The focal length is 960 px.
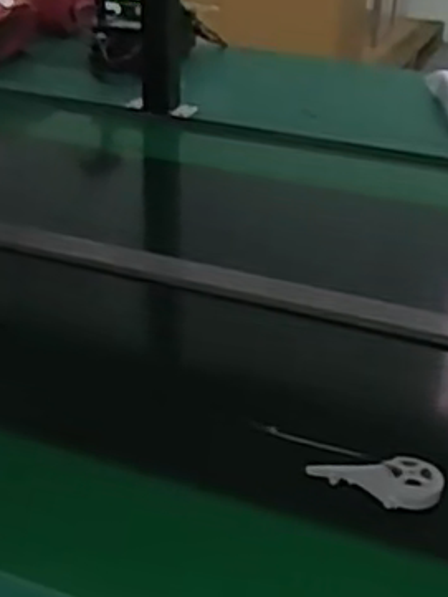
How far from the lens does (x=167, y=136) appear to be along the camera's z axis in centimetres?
138.1

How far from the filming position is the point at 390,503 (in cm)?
65.8

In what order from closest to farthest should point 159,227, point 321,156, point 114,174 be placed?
point 321,156 < point 159,227 < point 114,174

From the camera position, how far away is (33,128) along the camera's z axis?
156.3 cm

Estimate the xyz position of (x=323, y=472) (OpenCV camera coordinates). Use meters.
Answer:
(0.071, 0.125, 0.683)

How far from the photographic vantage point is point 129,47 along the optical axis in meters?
1.463

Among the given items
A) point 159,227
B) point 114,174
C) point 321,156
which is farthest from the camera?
point 114,174

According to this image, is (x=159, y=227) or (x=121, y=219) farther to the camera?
(x=121, y=219)

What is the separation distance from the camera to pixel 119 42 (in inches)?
57.52

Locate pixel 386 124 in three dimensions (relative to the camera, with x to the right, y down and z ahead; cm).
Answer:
(23.4, -25.1, 139.6)

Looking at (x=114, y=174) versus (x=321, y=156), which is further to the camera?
(x=114, y=174)

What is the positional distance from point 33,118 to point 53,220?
0.202m

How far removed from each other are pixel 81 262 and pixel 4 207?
2.360 ft

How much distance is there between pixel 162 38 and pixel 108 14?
0.995 ft

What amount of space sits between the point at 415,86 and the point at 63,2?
0.619 meters

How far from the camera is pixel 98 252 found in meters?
1.009

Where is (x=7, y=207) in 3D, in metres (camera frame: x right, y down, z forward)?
(-0.377, -0.158, 1.673)

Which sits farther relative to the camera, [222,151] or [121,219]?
[121,219]

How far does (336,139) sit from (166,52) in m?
0.261

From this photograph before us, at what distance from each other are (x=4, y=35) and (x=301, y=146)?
0.554 metres

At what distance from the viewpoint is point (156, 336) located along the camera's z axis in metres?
1.507

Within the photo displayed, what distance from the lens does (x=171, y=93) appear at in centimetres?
133.7

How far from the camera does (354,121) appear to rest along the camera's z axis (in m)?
1.374
